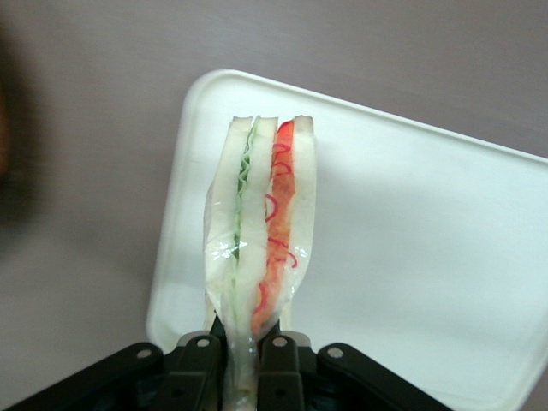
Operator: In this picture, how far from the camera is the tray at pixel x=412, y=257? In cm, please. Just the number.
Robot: 29.9
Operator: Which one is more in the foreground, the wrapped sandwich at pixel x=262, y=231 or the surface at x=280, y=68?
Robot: wrapped sandwich at pixel x=262, y=231
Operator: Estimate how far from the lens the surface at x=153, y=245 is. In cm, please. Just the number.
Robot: 30.0
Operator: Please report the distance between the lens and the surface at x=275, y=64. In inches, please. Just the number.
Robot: 10.1
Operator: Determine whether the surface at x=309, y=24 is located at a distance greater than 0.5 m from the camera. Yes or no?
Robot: no
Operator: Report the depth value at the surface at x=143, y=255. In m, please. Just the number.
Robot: 0.303
